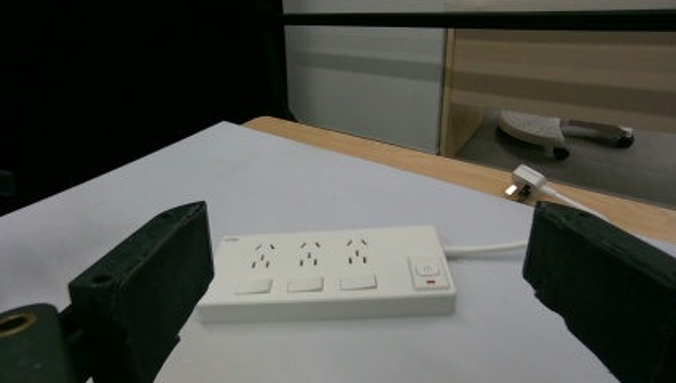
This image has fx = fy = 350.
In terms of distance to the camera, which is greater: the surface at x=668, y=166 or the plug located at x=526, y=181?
the surface at x=668, y=166
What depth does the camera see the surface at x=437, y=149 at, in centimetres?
160.8 centimetres
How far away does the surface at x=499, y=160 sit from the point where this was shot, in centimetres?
165.3 centimetres
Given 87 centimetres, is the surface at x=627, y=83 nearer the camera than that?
no
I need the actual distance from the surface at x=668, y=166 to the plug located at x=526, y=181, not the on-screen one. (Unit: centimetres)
160.7 centimetres
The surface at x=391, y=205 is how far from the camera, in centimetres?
41.1 centimetres
